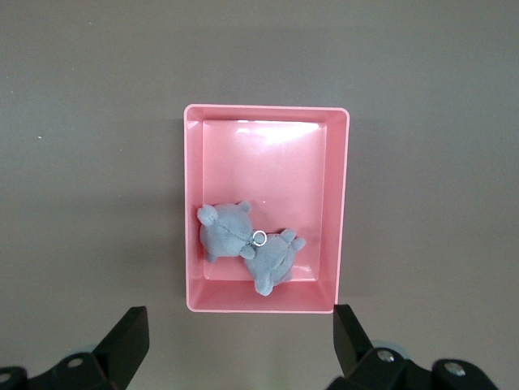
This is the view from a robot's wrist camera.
> which is further from the gripper's fingertips, the toy or the glossy pink bin seen at (274, 158)? give the object's name.
glossy pink bin
> On which side of the gripper's jaws does the teal plush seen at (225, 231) appear in the photo, left or right?
left
> In image coordinates, must the glossy pink bin seen at (274, 158) move up or down to reach the teal plush?
down
